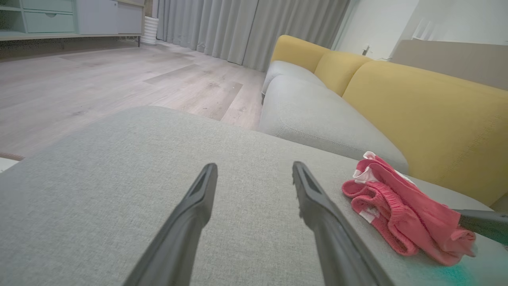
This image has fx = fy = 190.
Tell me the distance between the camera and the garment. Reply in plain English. Maybe 0.240 meters.
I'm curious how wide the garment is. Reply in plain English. I'd say 0.083 meters.
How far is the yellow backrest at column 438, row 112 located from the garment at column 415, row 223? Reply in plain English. My estimate is 0.748 meters.
